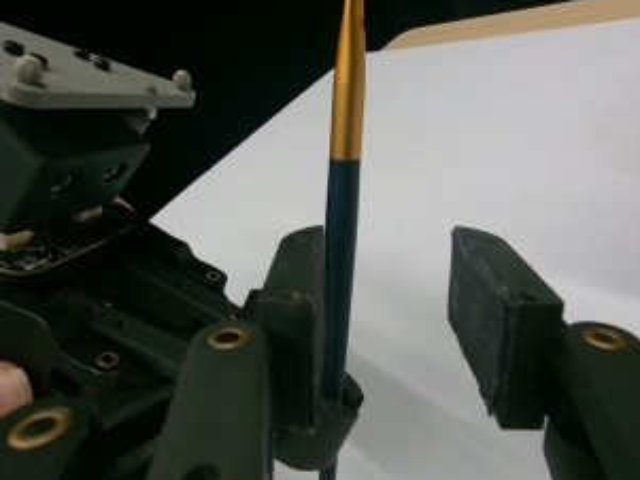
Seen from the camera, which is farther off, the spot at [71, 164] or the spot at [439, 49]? When the spot at [71, 164] and the spot at [439, 49] are compared by camera distance, the farther is the spot at [439, 49].
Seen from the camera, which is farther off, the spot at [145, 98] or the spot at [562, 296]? When the spot at [145, 98] and the spot at [562, 296] are compared by camera distance, the farther is the spot at [562, 296].
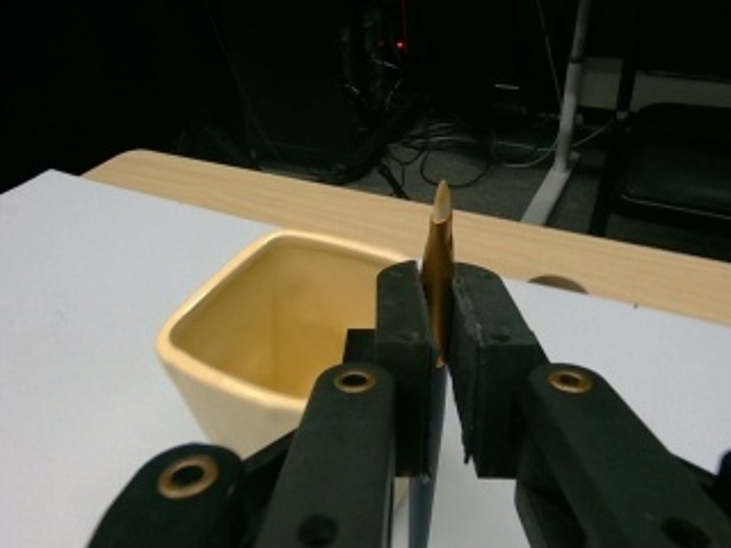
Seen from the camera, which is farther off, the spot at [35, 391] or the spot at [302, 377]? When the spot at [35, 391] and the spot at [302, 377] are compared by camera distance, the farther is the spot at [35, 391].
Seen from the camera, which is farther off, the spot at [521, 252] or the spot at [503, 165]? When the spot at [521, 252] and the spot at [503, 165] are compared by camera distance, the farther is the spot at [503, 165].
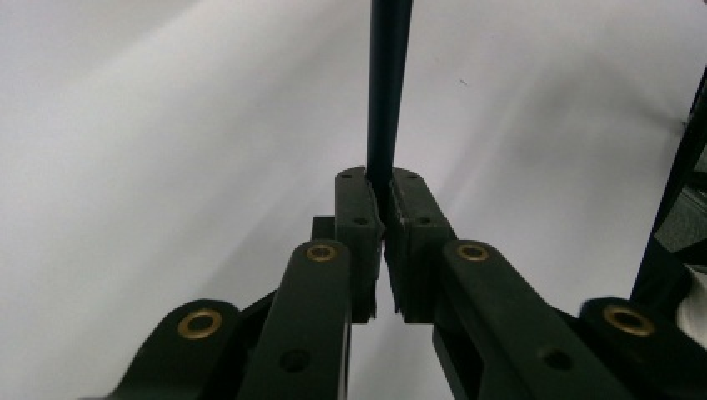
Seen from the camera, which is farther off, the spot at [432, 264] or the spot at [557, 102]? When the spot at [432, 264] and the spot at [557, 102] are compared by camera distance, the farther is the spot at [557, 102].
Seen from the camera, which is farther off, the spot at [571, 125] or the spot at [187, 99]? When the spot at [571, 125] and the spot at [187, 99] are compared by camera distance, the farther is the spot at [571, 125].
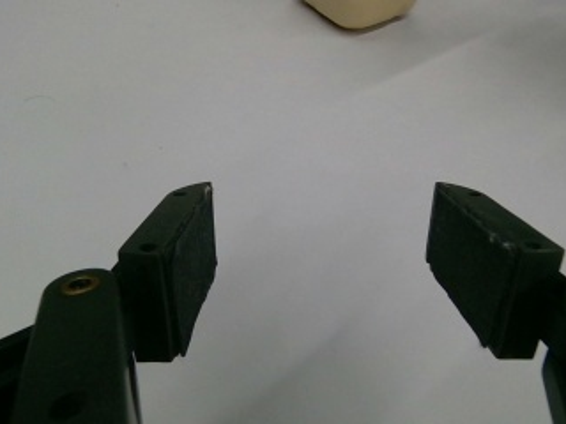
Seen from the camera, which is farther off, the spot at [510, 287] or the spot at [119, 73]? When the spot at [510, 287] and the spot at [119, 73] are compared by camera distance, the farther is the spot at [119, 73].
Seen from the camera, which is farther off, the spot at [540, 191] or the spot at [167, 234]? When the spot at [540, 191] and the spot at [167, 234] are compared by camera distance, the farther is the spot at [540, 191].
